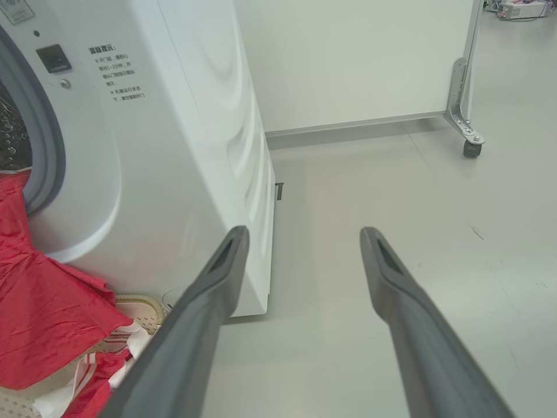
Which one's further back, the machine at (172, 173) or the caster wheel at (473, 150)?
the caster wheel
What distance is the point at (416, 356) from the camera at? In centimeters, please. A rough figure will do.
approximately 6 centimeters
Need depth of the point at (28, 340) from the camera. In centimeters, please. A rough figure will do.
approximately 36 centimeters
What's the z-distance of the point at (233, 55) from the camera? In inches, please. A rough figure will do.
approximately 21 inches
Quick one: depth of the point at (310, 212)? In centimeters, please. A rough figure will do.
approximately 72 centimeters
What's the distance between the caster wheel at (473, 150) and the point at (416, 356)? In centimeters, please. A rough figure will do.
approximately 87 centimeters
